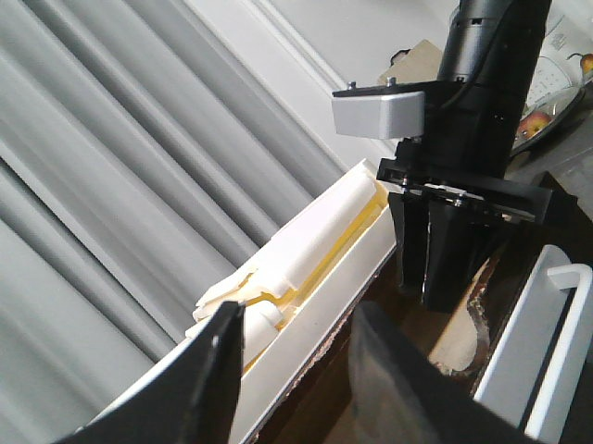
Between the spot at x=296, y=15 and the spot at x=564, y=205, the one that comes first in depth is the spot at x=564, y=205.
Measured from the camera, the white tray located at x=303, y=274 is 0.353 meters away.
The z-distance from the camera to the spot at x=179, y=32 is 1.057 meters.
